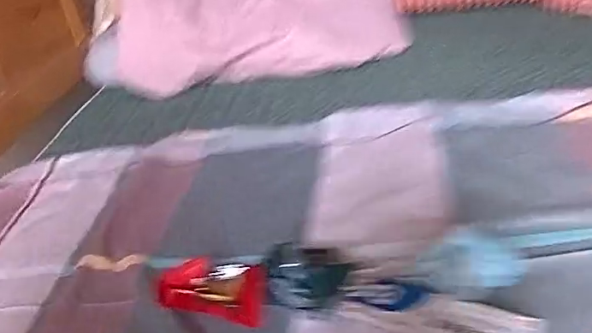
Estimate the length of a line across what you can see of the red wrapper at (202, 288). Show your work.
True size ≈ 8.8 cm
Edge pixels: (157, 282), (264, 297)
Size in the image = sqrt((264 - 157)^2 + (297 - 282)^2) = 108 px
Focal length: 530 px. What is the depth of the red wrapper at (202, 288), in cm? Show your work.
Depth = focal length * true size / size in the image = 530 * 8.8 / 108 = 43.2 cm
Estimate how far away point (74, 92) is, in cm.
93.0
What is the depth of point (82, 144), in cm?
75.8
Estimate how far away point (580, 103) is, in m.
0.554
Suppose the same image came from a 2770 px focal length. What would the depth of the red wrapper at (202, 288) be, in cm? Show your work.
Depth = focal length * true size / size in the image = 2770 * 8.8 / 108 = 225.7 cm
